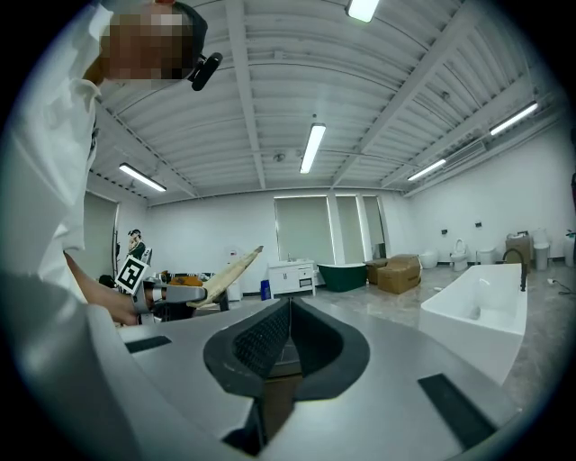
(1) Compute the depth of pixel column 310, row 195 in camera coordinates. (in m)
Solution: I'd estimate 3.78 m.
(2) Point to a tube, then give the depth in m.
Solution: column 231, row 269, 0.27 m
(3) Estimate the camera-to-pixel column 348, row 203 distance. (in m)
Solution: Close to 3.90 m.
